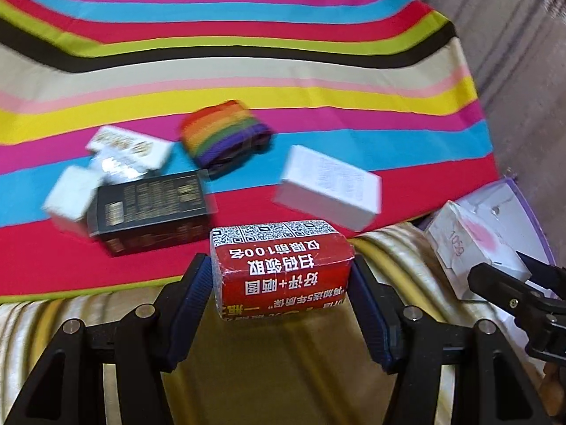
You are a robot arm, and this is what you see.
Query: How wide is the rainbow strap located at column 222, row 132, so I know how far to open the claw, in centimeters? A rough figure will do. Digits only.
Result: 7
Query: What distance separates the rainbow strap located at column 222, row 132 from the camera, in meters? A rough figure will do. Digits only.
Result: 0.22
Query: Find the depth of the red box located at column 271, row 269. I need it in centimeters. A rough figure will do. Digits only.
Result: 10
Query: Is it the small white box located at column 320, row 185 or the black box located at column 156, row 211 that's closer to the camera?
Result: black box
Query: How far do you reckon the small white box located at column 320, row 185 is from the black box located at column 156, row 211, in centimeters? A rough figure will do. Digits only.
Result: 12
